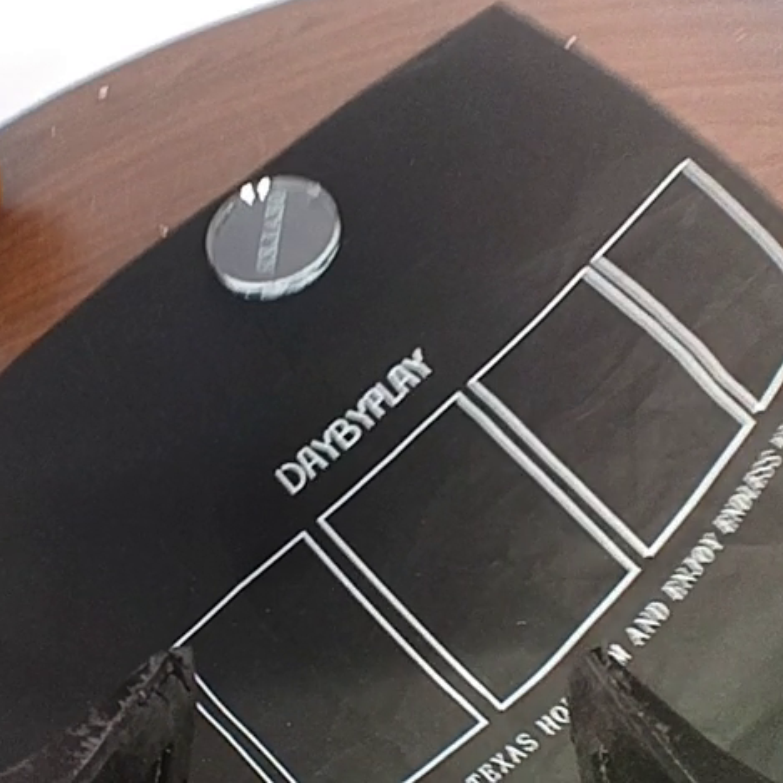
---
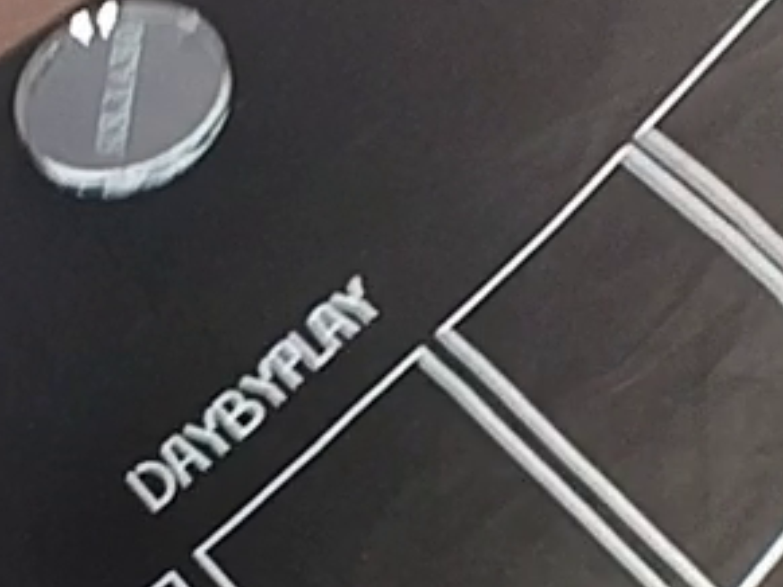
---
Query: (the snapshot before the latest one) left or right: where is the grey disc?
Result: left
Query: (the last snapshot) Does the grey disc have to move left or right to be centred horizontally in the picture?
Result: right
